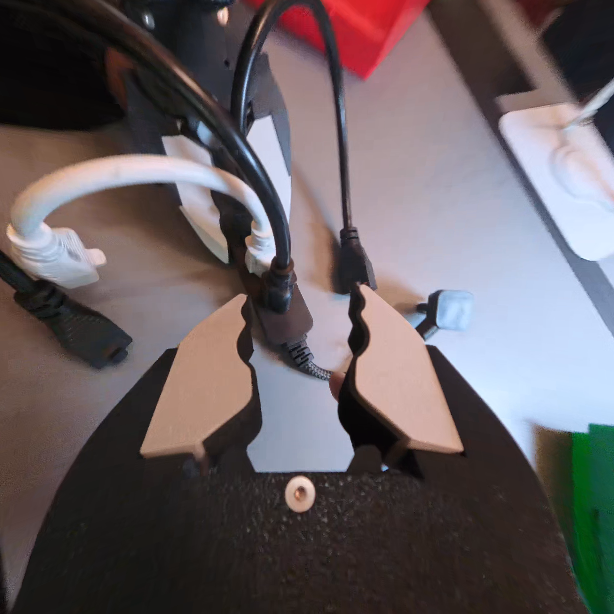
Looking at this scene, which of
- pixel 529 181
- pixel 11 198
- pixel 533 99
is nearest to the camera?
pixel 11 198

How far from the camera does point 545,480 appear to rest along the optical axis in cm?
23.7

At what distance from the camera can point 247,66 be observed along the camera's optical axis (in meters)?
0.126

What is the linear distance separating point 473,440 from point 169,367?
0.282 feet

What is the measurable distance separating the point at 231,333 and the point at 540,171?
1.483 feet

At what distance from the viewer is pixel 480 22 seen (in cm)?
39.6

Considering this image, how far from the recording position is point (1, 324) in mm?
184

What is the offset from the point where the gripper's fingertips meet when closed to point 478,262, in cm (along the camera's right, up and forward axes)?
(19.1, 4.1, 14.2)

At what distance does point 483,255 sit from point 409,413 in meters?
0.295

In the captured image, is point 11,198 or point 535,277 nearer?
point 11,198

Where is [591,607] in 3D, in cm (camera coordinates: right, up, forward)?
(21.7, -22.9, 19.6)

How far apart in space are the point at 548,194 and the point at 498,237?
0.360 ft

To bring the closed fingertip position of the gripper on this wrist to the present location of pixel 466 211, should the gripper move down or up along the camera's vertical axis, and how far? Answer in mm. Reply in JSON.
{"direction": "up", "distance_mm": 103}

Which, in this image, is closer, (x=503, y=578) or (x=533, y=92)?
(x=503, y=578)

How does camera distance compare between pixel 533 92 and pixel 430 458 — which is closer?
pixel 430 458

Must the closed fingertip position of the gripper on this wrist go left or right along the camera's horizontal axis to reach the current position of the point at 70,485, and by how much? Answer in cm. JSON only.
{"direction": "left", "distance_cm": 4.9}

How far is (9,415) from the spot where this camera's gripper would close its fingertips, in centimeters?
21.6

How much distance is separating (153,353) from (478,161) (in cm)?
41.9

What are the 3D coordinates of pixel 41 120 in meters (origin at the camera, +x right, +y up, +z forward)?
(-0.225, 0.158, 0.218)

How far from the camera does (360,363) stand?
0.273ft

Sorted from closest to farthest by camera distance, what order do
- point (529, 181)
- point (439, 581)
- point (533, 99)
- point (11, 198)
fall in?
1. point (439, 581)
2. point (11, 198)
3. point (529, 181)
4. point (533, 99)

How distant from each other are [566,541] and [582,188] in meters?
0.470

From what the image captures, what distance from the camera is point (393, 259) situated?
265 millimetres

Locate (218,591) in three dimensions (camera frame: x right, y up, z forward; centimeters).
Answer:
(-1.3, -4.2, 3.8)

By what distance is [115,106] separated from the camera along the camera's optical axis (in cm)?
23.0

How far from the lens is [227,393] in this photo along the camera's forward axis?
73 millimetres

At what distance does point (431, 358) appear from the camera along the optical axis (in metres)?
0.085
